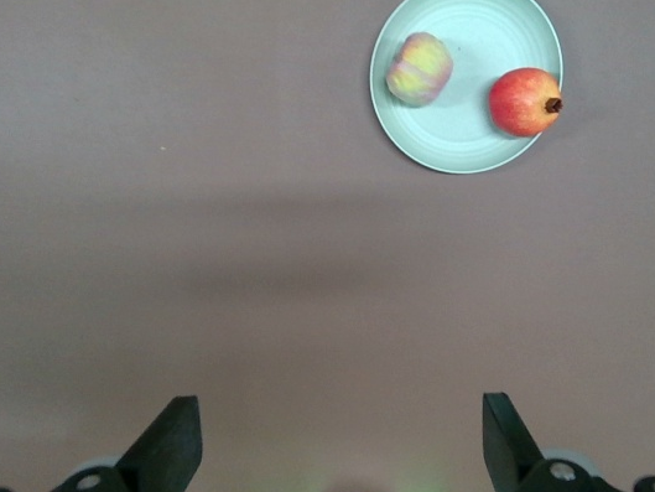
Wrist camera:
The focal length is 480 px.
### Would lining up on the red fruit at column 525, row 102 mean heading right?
yes

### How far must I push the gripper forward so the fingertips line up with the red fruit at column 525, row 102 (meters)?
0.364

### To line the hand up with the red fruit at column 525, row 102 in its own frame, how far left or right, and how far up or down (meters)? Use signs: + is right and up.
[0.177, 0.152]

